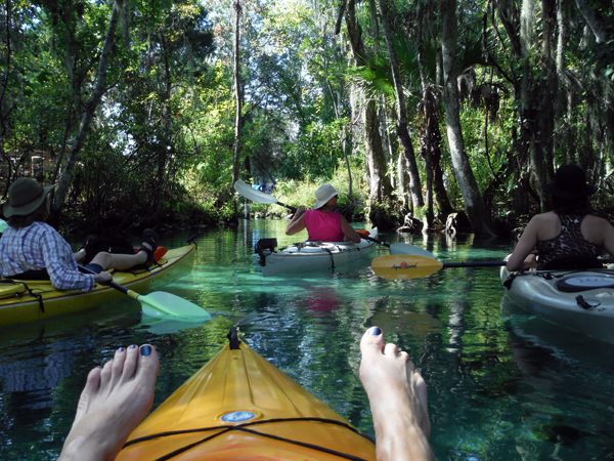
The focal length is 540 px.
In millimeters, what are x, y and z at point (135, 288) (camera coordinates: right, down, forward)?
(-2026, 683, 6336)

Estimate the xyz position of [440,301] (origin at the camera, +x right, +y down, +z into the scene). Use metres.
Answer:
(1.53, 0.81, 6.13)

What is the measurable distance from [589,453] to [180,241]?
12.8 m

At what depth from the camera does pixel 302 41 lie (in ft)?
95.2

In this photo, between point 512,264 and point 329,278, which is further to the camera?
point 329,278

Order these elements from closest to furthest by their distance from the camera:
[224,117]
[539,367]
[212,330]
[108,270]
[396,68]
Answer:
[539,367]
[212,330]
[108,270]
[396,68]
[224,117]

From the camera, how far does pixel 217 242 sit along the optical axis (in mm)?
14305

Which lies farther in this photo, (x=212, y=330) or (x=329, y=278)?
(x=329, y=278)

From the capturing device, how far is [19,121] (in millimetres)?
14391

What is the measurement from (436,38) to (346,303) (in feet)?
33.5

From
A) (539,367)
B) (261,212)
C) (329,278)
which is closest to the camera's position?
(539,367)

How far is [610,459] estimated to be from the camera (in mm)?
2404

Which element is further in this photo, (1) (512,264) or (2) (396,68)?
(2) (396,68)

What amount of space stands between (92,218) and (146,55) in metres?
9.25

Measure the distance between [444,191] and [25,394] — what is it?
14.4 m

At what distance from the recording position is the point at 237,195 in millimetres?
21734

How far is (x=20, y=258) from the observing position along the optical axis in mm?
4980

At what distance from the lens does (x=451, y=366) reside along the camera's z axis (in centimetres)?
372

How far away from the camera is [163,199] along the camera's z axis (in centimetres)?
1730

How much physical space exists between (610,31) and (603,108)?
4.11m

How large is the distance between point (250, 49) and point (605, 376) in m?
32.2

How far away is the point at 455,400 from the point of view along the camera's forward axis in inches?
122

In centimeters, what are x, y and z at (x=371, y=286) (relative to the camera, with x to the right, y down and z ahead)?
(87, 75, 719)
